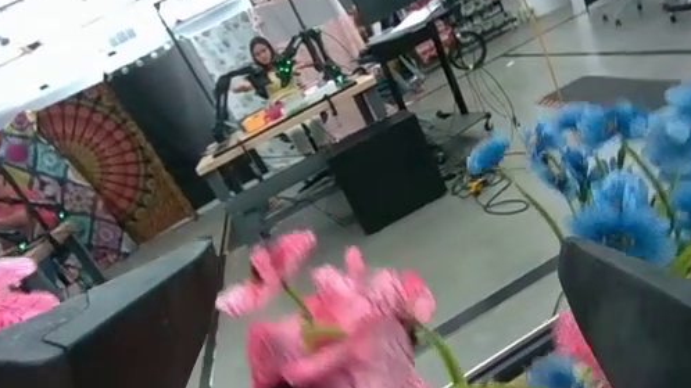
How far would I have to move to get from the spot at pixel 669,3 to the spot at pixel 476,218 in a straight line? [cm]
294.6 cm.
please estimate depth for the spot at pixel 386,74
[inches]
126.4 in.
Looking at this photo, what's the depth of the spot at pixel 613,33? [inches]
152.4 in.
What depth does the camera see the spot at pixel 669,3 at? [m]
3.665 m.
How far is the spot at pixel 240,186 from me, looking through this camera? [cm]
294.4 cm.
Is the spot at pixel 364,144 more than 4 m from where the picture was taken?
No.
